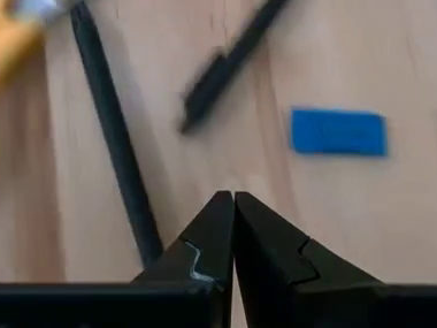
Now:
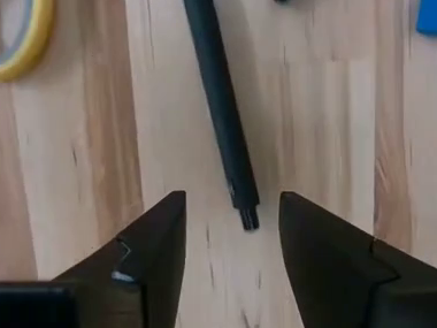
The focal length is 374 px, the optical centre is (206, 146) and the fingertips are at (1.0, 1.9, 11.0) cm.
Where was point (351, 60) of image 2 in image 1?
[248, 175]
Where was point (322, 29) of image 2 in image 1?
[221, 155]
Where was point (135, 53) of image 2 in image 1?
[62, 184]
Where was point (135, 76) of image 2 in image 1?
[62, 207]
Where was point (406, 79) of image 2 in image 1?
[294, 189]
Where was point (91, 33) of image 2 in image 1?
[22, 170]
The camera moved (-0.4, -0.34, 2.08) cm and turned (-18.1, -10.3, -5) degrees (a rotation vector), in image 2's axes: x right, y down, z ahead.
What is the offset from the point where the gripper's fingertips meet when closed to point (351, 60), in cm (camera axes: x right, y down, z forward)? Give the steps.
Same point in image 1: (248, 175)
Lens distortion: small
With the camera's turn undone = (248, 175) rotated by (18.1, 10.3, 5) degrees = (323, 61)
Parallax in x = 323 - 351 = -28 px
Pixels from centre = 323 - 206 = 117 px
Depth = (focal length * move right - pixels from centre * move ahead) / parallax = (374 * (-0.4) - 117 * 2.08) / (-28) = (-149.6 - 243.36) / (-28) = -392.96 / (-28) = 14.0 cm
Right of the camera = (x - centre x) * depth / focal length = (351 - 206) * 14.0 / 374 = 5.4 cm
Down from the camera = (y - centre y) * depth / focal length = (60 - 146) * 14.0 / 374 = -3.2 cm
From the fingertips = (right, down, depth) - fingertips = (5.4, -3.2, 14.0) - (1.0, 1.9, 11.0) = (4.4, -5.1, 3.0) cm
Between the fingers? no
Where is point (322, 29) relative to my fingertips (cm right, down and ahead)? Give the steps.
Same point in image 1: (221, 155)
Lens distortion: small
With the camera's turn undone = (221, 155) rotated by (18.1, 10.3, 5) degrees = (297, 37)
Parallax in x = 297 - 322 = -25 px
Pixels from centre = 297 - 206 = 91 px
Depth = (focal length * move right - pixels from centre * move ahead) / parallax = (374 * (-0.4) - 91 * 2.08) / (-25) = (-149.6 - 189.28) / (-25) = -338.88 / (-25) = 13.6 cm
Right of the camera = (x - centre x) * depth / focal length = (322 - 206) * 13.6 / 374 = 4.2 cm
Down from the camera = (y - centre y) * depth / focal length = (29 - 146) * 13.6 / 374 = -4.3 cm
From the fingertips = (right, down, depth) - fingertips = (4.2, -4.3, 13.6) - (1.0, 1.9, 11.0) = (3.2, -6.2, 2.6) cm
Between the fingers? no
